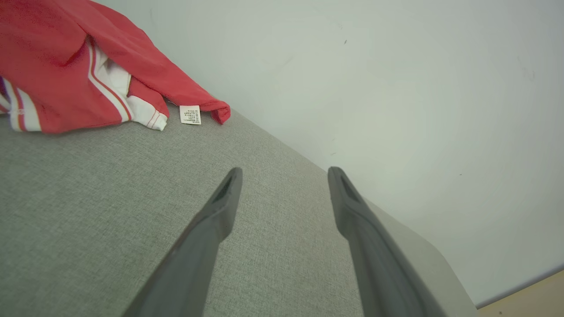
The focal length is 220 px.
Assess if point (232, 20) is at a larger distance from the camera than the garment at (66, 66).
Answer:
Yep
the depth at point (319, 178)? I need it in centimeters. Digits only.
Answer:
44.4
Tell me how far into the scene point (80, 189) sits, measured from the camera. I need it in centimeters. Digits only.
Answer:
16.1
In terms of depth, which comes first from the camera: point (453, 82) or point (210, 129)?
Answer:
point (210, 129)
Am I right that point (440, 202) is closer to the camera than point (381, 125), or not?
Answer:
Nope
